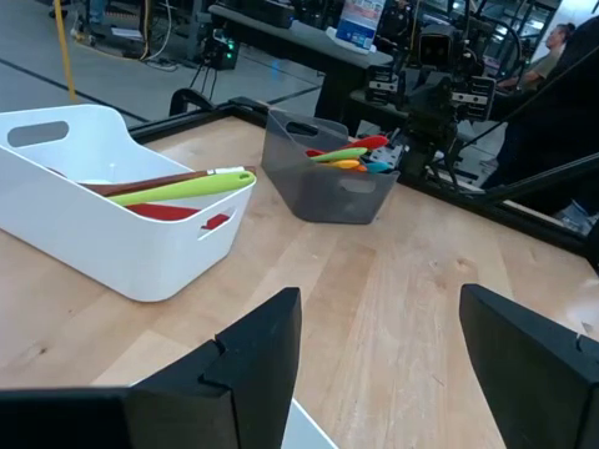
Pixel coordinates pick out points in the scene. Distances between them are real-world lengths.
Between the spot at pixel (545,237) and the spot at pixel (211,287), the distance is 24 inches.
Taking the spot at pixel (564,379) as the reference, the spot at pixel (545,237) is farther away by 25 inches.
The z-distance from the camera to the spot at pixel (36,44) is 144 inches.
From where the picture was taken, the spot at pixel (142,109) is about 124 inches away.
